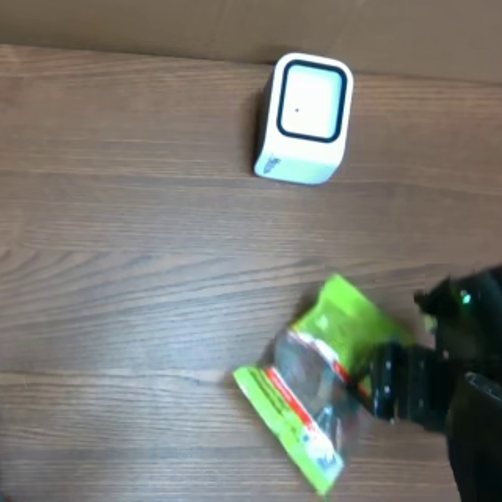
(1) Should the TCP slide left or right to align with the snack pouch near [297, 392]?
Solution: right
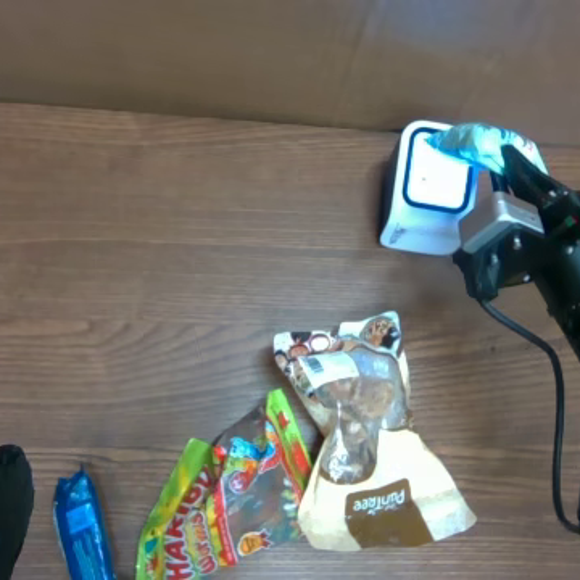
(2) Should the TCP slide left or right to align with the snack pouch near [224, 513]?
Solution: left
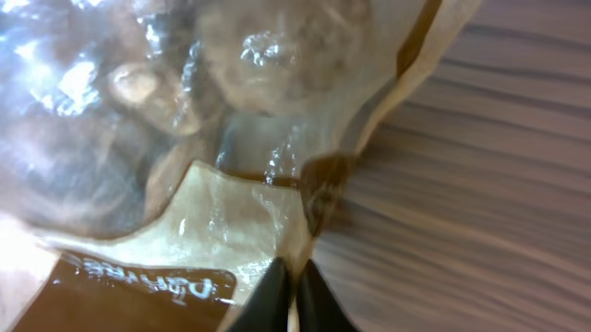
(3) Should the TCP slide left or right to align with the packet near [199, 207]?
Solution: left
